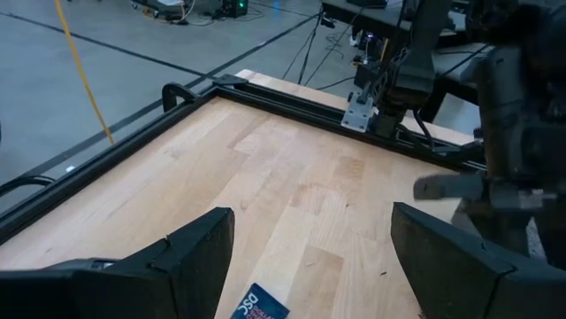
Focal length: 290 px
**How far away from the viewer does the point at (311, 79) sit?**
2974 mm.

**From the camera, how far is the point at (56, 104)?**
2000 mm.

**Taking depth into account, what's the distance between the point at (494, 141) and the point at (272, 300)?**
251 mm.

**Along the viewing direction, how far away is the point at (398, 276)?**
343 mm.

**What is the depth separation between the point at (494, 141) and the point at (418, 49), the farther of the two?**
216 mm.

**i need the depth for the point at (276, 294)**
303 mm.

**What's the distance to the point at (272, 300) from the camera position?**
287 mm.

**Give an estimate of the distance between the point at (418, 49) and the point at (56, 104).**
2408 mm.

